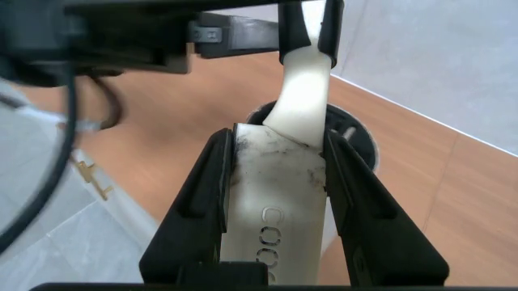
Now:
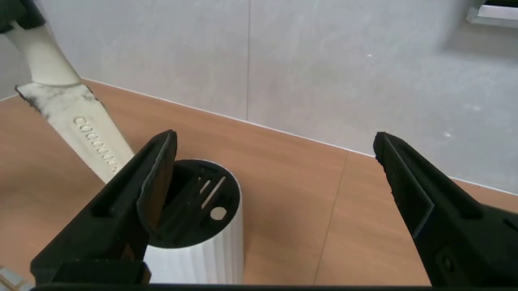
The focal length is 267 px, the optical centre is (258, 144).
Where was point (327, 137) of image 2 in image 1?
[436, 111]
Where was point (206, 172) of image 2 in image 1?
[334, 118]
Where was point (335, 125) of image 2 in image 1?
[453, 99]
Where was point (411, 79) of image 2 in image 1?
out of view
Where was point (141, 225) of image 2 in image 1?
on the gripper
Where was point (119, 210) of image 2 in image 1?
on the gripper
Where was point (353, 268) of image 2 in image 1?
[458, 263]
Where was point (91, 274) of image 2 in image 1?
on the gripper
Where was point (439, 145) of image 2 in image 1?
out of view
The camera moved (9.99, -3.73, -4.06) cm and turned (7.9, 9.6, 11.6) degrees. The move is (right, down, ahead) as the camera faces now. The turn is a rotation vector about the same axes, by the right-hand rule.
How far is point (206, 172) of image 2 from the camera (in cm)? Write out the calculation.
Match in image 1: (334, 118)
Lens distortion: small
Corrected for the turn = (334, 118) rotated by (-7.9, -9.6, -11.6) degrees = (284, 145)
Parallax in x = 284 - 206 = 78 px
Pixels from centre = 284 - 258 = 26 px
Depth = (focal length * move right - pixels from centre * move ahead) / parallax = (267 * 9.99 - 26 * (-4.06)) / 78 = (2667.33 - (-105.56)) / 78 = 2772.89 / 78 = 35.5 cm
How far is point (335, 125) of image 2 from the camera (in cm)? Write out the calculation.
Match in image 1: (453, 99)
Lens distortion: small
Corrected for the turn = (453, 99) rotated by (-7.9, -9.6, -11.6) degrees = (381, 109)
Parallax in x = 381 - 335 = 46 px
Pixels from centre = 381 - 258 = 123 px
Depth = (focal length * move right - pixels from centre * move ahead) / parallax = (267 * 9.99 - 123 * (-4.06)) / 46 = (2667.33 - (-499.38)) / 46 = 3166.71 / 46 = 68.8 cm
